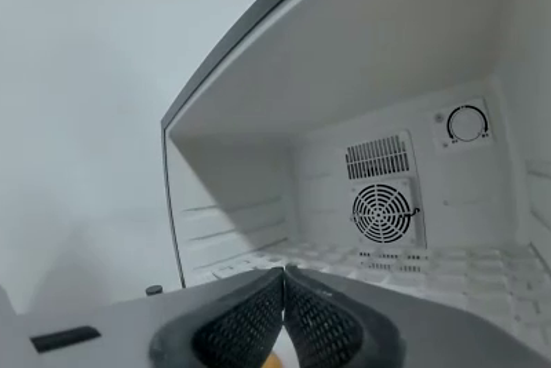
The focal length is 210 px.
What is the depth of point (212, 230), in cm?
26.7
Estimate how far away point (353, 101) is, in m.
0.219
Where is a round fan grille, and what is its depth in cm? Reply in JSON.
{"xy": [380, 208], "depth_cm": 24.8}
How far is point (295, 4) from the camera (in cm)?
8.9
